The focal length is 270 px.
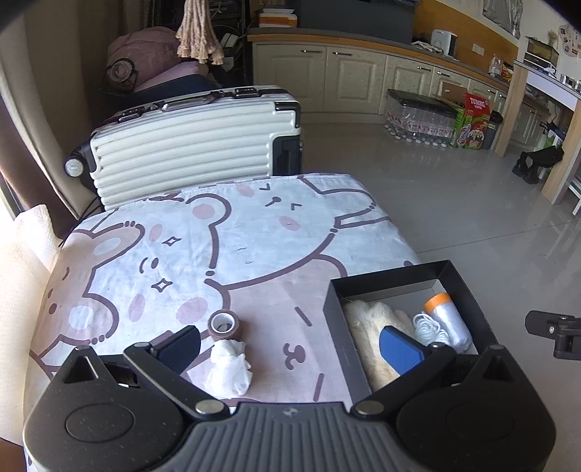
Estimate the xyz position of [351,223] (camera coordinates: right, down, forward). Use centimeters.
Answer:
(11.9, -7.9, 50.7)

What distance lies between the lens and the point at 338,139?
1.21 m

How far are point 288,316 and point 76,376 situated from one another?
0.32 m

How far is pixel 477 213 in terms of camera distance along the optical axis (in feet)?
2.84

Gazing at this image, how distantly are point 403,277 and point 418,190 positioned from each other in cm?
72.6

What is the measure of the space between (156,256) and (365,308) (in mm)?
359

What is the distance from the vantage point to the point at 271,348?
34.0 cm

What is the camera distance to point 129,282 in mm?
404

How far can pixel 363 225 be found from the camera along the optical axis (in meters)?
0.51

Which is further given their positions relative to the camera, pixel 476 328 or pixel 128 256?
pixel 128 256

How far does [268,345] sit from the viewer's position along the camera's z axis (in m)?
0.34

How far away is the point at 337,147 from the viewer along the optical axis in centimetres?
114.4

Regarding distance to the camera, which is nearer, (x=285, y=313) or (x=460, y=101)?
(x=285, y=313)

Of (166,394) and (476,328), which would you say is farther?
(476,328)

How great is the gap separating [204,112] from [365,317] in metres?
0.47

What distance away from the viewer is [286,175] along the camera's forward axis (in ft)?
2.06

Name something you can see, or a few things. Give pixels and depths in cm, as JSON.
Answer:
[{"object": "white ribbed suitcase", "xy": [189, 145], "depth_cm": 50.0}, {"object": "bear-print cloth", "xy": [203, 254], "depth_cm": 44.8}, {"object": "black open box", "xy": [385, 281], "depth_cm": 36.1}, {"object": "crumpled white wad", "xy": [231, 367], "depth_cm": 27.7}, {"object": "brown tape roll", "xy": [223, 323], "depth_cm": 34.7}]

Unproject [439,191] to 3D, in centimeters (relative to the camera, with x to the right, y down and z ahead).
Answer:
(60.2, -29.5, 94.2)
